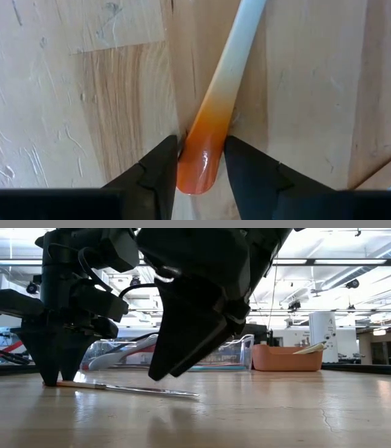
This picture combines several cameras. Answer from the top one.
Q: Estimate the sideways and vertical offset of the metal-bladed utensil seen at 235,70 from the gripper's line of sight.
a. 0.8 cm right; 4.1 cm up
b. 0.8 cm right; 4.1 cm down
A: a.
